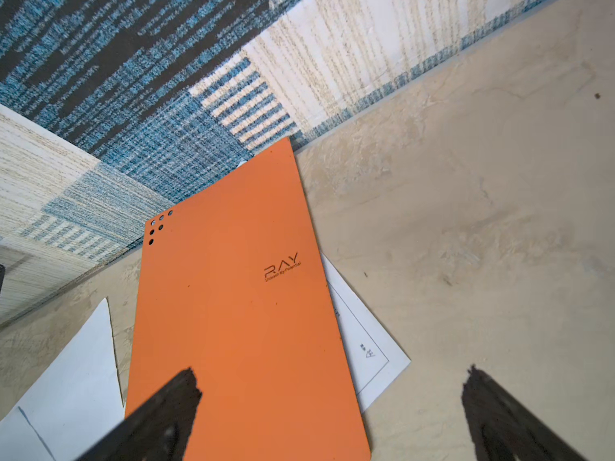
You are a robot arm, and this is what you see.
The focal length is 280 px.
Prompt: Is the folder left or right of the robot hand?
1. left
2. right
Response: 1. left

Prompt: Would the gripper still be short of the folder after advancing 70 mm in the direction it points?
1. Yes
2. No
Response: 1. Yes

